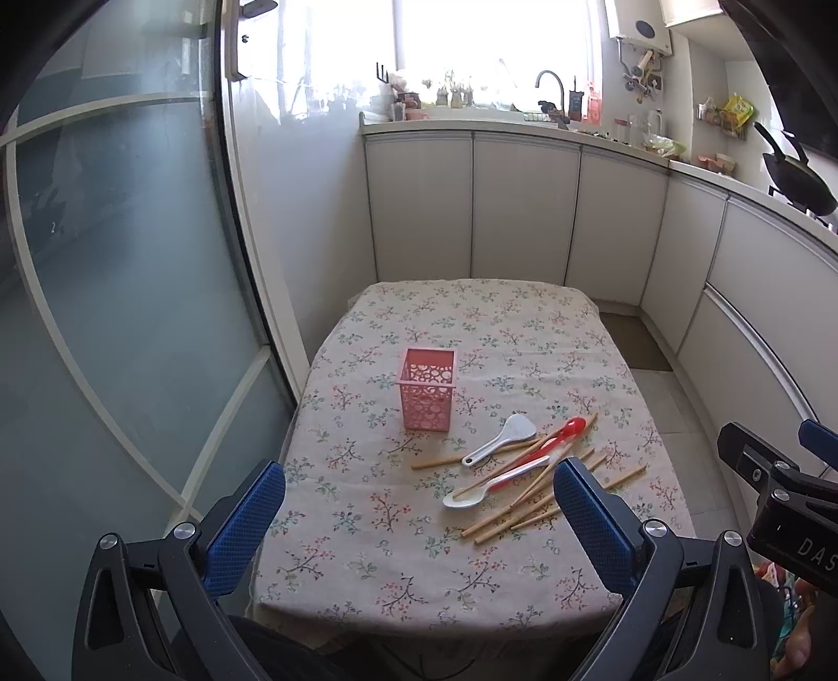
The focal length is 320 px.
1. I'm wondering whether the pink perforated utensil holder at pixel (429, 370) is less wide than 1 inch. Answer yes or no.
No.
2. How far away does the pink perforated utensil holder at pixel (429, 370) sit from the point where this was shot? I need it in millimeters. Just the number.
489
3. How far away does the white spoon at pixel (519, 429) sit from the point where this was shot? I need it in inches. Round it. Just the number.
18
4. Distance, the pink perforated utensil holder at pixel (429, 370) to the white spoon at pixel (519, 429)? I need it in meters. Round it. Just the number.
0.16
